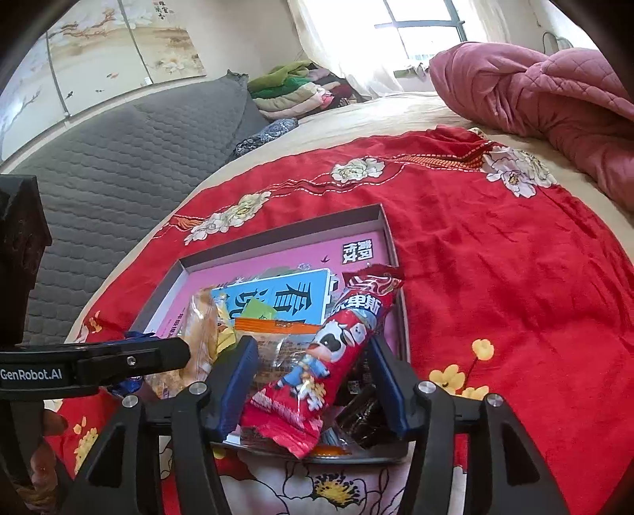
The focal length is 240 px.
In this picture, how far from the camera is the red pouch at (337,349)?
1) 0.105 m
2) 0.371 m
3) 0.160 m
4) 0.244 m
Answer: 1) 0.105 m
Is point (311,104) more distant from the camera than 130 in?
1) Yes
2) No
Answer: 2) No
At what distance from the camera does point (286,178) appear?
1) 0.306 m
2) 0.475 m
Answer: 2) 0.475 m
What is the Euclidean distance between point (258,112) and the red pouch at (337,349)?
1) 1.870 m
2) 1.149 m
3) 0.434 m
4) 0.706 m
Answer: 1) 1.870 m
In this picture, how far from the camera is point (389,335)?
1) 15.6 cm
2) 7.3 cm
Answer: 1) 15.6 cm
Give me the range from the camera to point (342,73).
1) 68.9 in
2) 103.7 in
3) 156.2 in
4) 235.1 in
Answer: 1) 68.9 in
